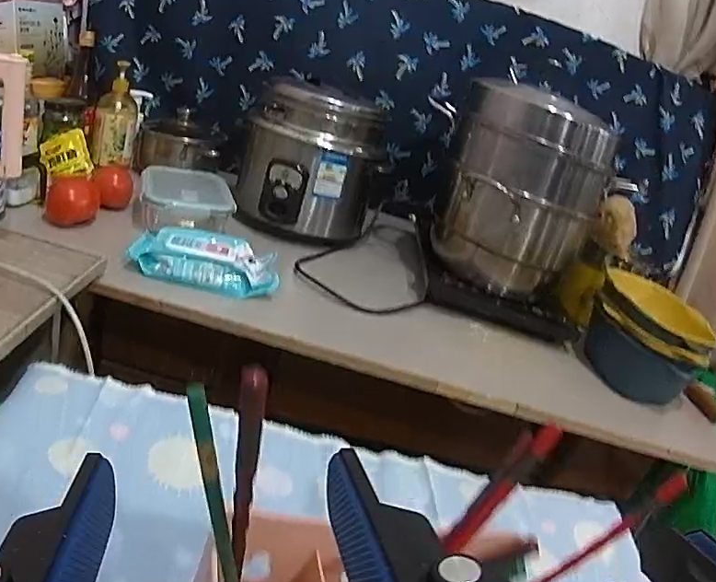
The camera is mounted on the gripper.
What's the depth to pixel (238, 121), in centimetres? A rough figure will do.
119
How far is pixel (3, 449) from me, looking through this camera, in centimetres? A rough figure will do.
38
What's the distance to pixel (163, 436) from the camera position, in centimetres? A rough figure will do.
47
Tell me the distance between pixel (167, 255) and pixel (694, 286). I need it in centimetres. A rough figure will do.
109
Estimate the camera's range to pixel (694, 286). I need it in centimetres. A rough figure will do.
111
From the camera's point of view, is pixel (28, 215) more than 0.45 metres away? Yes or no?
Yes
